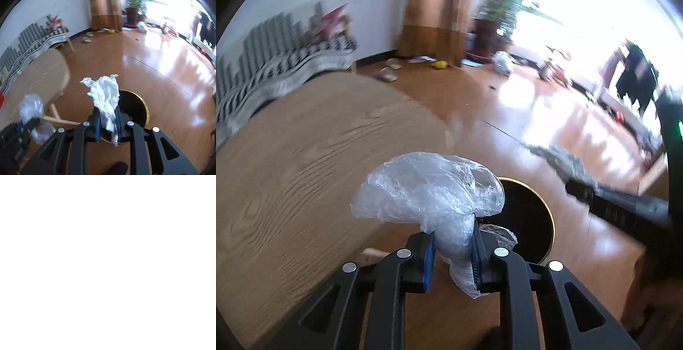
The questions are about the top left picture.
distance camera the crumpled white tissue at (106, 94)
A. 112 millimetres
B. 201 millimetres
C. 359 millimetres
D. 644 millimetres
A.
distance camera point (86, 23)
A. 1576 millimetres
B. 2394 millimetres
A.
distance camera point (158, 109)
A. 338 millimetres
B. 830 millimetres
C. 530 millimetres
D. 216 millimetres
C.
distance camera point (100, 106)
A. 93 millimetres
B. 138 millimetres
A.
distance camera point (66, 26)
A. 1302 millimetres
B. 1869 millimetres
A.
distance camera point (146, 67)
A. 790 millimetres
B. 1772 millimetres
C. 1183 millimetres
A.
